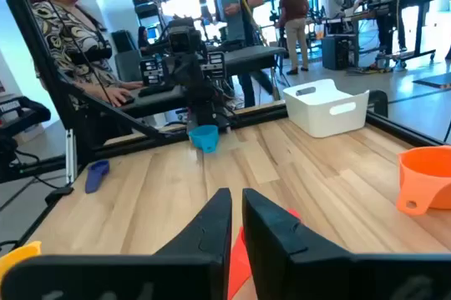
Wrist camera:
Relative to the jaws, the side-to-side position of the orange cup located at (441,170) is 30.5 cm right.
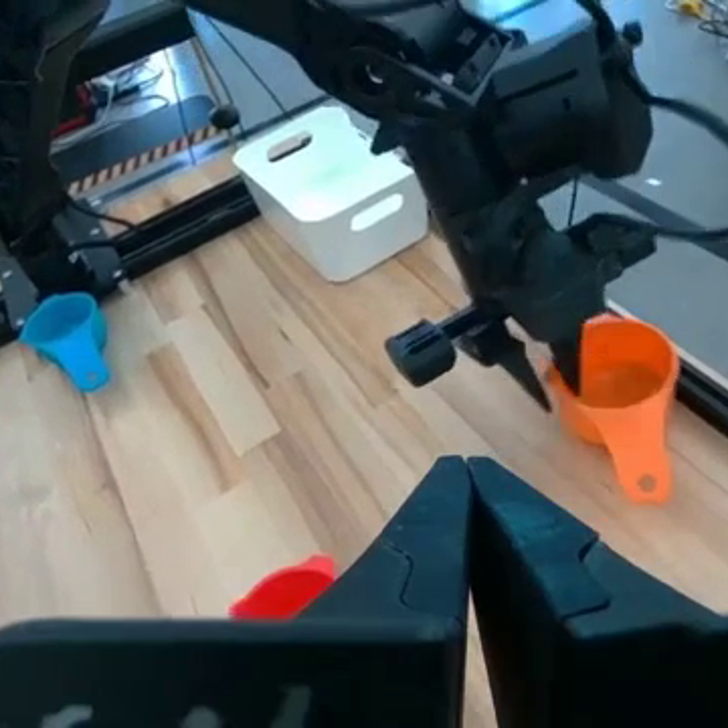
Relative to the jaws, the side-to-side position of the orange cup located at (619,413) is 12.0 cm right.
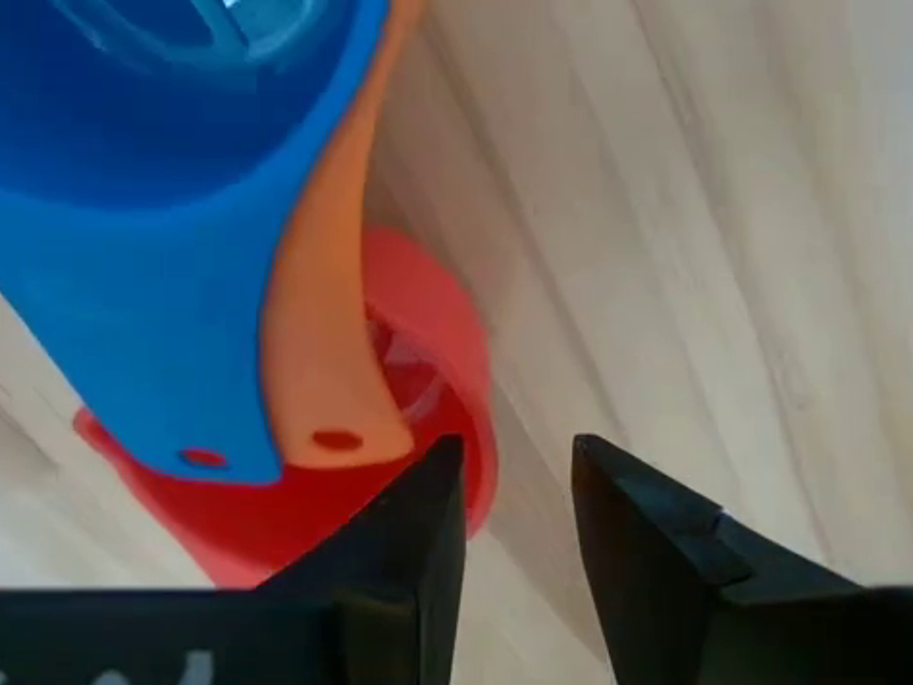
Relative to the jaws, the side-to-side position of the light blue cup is 6.8 cm left.
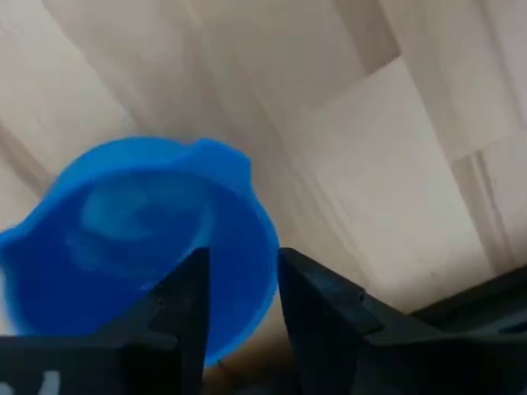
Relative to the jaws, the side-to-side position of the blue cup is 3.7 cm left.
